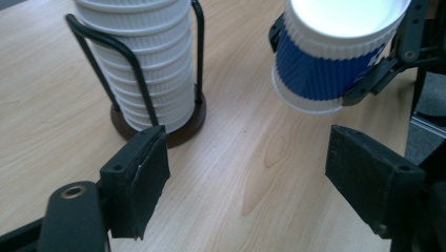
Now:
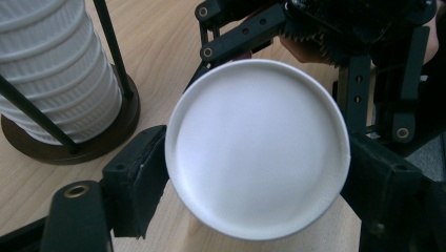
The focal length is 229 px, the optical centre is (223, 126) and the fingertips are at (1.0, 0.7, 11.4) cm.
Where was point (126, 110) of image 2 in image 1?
[197, 114]
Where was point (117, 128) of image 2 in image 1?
[189, 127]
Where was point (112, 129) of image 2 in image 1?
[185, 127]
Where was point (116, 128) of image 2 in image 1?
[188, 127]
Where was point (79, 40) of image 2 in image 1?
[178, 49]
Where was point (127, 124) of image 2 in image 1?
[196, 125]
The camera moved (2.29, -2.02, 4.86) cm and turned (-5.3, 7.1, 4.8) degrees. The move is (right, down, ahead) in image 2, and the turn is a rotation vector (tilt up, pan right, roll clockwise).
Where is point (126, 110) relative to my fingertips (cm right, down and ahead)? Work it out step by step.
Same point in image 1: (197, 114)
Lens distortion: small
Without the rotation = (197, 114) rotated by (5.3, -7.1, -4.8) degrees = (165, 96)
Shift in x = 165 − 126 = 39 px
Pixels from centre = 165 − 223 = -58 px
Depth = (focal length × move right − pixels from centre × move ahead) / shift = (229 × 2.29 − (-58) × 4.86) / 39 = (524.41 − (-281.88)) / 39 = 806.29 / 39 = 20.7 cm
Right of the camera = (x − centre x) × depth / focal length = (126 − 223) × 20.7 / 229 = -8.8 cm
Down from the camera = (y − centre y) × depth / focal length = (110 − 126) × 20.7 / 229 = -1.4 cm
From the fingertips = (right, down, depth) − fingertips = (-8.8, -1.4, 20.7) − (1.0, 0.7, 11.4) = (-9.8, -2.1, 9.3) cm
Would closing now pinch that exact spot? no
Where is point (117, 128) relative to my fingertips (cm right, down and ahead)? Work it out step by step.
Same point in image 1: (189, 127)
Lens distortion: small
Without the rotation = (189, 127) rotated by (5.3, -7.1, -4.8) degrees = (158, 110)
Shift in x = 158 − 117 = 41 px
Pixels from centre = 158 − 223 = -65 px
Depth = (focal length × move right − pixels from centre × move ahead) / shift = (229 × 2.29 − (-65) × 4.86) / 41 = (524.41 − (-315.9)) / 41 = 840.31 / 41 = 20.5 cm
Right of the camera = (x − centre x) × depth / focal length = (117 − 223) × 20.5 / 229 = -9.5 cm
Down from the camera = (y − centre y) × depth / focal length = (128 − 126) × 20.5 / 229 = 0.2 cm
From the fingertips = (right, down, depth) − fingertips = (-9.5, 0.2, 20.5) − (1.0, 0.7, 11.4) = (-10.5, -0.5, 9.1) cm
Would closing now pinch that exact spot? no
